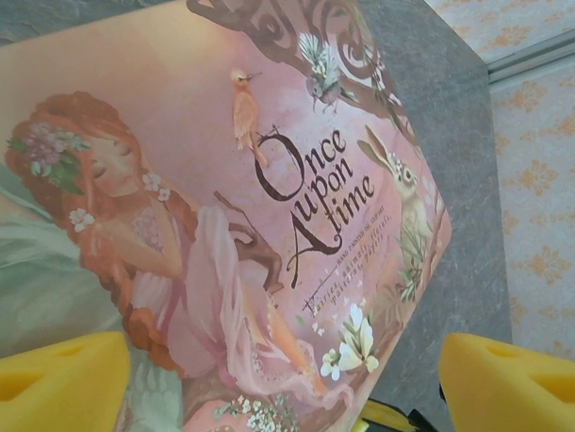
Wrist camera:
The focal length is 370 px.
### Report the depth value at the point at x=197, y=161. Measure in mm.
129

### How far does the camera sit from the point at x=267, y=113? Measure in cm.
14.7

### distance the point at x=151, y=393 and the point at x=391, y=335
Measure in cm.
12.1

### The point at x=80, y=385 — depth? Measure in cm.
7.3

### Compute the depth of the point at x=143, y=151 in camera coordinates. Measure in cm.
11.7

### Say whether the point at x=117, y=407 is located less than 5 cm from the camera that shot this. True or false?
False

